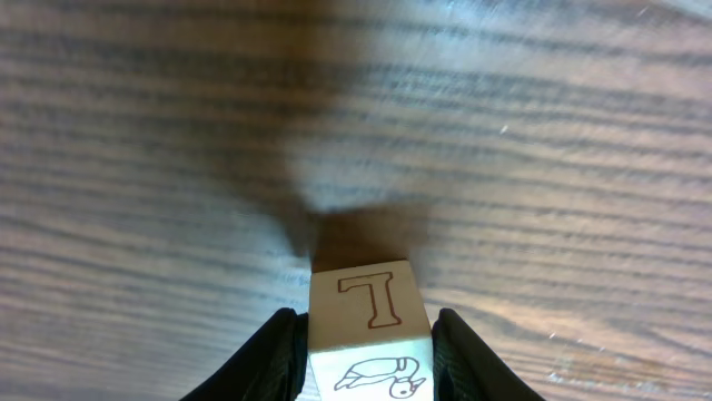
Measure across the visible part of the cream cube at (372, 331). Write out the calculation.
Actual size ≈ 3.0 cm
Endpoints: (308, 333), (429, 330)
Size in pixels = √((429 − 308)² + (333 − 330)²) = 121 px
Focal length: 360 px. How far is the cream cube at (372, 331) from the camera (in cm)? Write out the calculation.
Depth = focal length × actual size / size in pixels = 360 × 3.0 / 121 = 8.9 cm
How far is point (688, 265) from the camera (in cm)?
12.4
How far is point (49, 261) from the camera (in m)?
0.11
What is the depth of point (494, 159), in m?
0.10
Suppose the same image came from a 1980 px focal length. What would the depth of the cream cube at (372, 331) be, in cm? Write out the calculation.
Depth = focal length × actual size / size in pixels = 1980 × 3.0 / 121 = 49.1 cm
